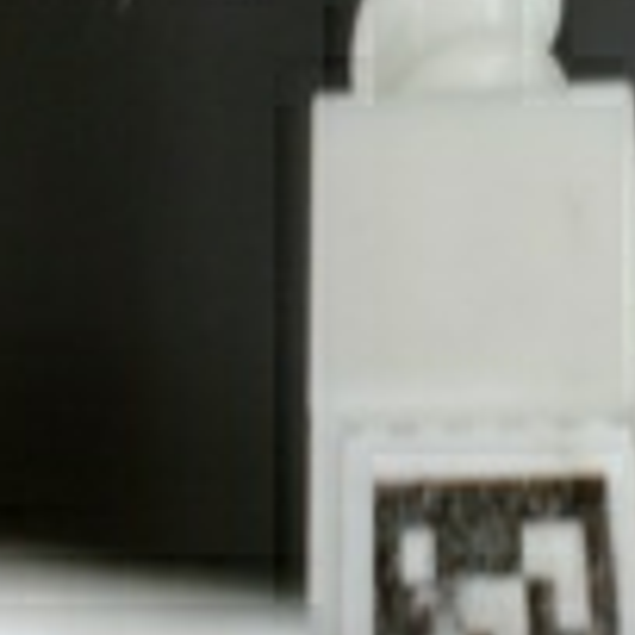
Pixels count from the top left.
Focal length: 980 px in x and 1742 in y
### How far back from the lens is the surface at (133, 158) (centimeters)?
21.0

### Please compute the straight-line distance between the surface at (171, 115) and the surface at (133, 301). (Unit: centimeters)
2.3

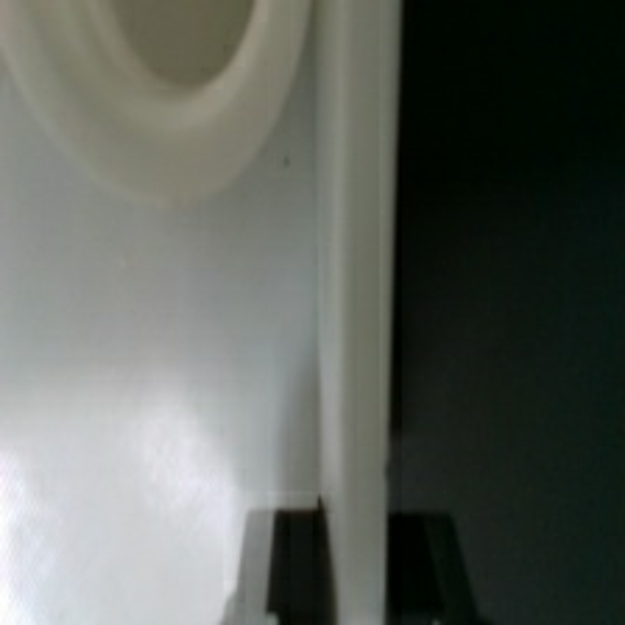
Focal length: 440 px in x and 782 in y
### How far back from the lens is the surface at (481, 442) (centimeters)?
10.8

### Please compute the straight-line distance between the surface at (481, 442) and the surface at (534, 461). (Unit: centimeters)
1.5

